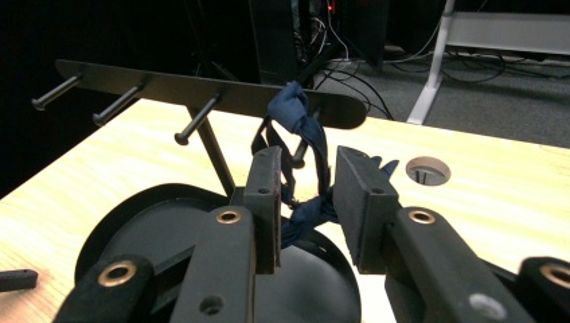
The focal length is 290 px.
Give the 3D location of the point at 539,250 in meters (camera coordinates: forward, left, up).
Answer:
(0.262, -0.231, -0.081)

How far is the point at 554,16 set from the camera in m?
1.178

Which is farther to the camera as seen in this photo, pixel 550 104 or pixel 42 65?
pixel 550 104

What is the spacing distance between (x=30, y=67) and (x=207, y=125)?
0.942 metres

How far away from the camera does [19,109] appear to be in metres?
0.831

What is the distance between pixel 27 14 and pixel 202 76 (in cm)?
74.5

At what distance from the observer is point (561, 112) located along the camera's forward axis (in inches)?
51.92

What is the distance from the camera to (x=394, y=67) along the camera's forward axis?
70.64 inches

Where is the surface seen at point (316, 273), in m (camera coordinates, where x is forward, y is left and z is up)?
(0.276, -0.030, -0.107)

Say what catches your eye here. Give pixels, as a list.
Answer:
- dark blue band (304, 121)

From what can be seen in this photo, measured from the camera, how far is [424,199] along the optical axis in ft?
1.051

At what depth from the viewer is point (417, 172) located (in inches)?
14.42

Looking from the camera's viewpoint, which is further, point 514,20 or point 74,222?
point 514,20

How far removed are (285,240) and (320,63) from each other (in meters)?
1.725

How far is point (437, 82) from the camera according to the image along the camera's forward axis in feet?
5.074

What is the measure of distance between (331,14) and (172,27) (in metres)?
0.968

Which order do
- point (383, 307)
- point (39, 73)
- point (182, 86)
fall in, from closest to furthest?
point (182, 86) < point (383, 307) < point (39, 73)

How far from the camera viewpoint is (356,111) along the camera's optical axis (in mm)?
153
